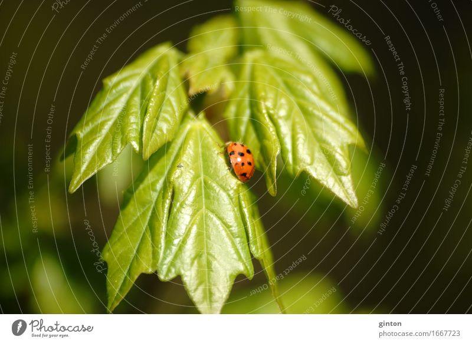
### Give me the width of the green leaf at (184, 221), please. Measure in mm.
24

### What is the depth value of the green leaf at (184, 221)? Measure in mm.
90

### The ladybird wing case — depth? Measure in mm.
94

